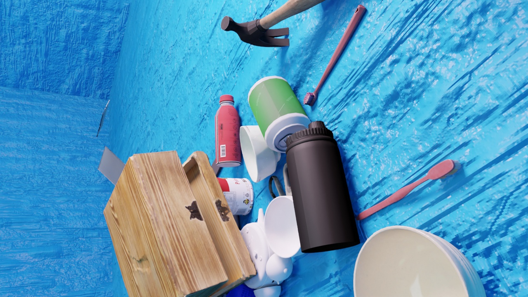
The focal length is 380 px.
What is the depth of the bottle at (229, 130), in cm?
93.3
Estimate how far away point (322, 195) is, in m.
0.544
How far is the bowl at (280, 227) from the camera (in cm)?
65.9
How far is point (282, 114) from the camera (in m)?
0.659
